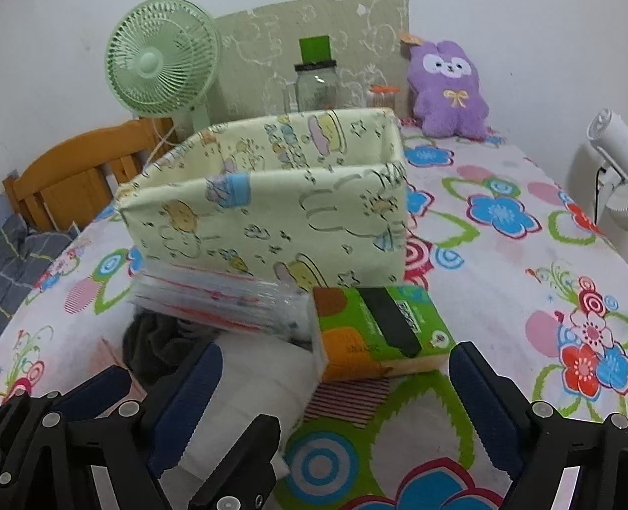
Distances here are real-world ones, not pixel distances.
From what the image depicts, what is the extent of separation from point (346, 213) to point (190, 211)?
9.5 centimetres

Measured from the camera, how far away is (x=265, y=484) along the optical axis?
0.08 metres

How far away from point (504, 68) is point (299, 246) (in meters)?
0.64

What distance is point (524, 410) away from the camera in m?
0.06

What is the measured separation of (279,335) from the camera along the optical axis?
0.562 feet

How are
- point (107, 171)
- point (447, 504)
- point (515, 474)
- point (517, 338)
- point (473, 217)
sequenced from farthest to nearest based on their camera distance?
1. point (107, 171)
2. point (473, 217)
3. point (517, 338)
4. point (447, 504)
5. point (515, 474)

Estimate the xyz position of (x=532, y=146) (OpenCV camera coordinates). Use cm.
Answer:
(51.4, -26.3, 56.5)

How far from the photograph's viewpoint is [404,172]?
0.15 meters

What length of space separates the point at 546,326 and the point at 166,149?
2.522ft

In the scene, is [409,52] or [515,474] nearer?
[515,474]

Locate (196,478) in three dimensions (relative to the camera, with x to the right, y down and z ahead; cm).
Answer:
(-6.5, 11.8, 12.3)

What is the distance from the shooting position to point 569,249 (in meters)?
0.21

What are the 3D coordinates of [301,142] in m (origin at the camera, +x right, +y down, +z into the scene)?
(-0.013, -0.110, 0.288)

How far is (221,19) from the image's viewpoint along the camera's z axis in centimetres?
49.4

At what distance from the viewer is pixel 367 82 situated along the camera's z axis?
22.01 inches

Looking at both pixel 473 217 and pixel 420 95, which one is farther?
pixel 420 95

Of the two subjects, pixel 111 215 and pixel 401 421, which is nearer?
pixel 401 421

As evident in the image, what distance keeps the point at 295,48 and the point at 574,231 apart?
58.6 cm

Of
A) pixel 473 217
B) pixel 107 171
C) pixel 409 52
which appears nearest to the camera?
pixel 473 217

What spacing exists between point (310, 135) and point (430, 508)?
30.1 centimetres

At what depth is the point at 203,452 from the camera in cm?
11.6

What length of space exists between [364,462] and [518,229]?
0.796 ft

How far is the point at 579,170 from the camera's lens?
564 millimetres
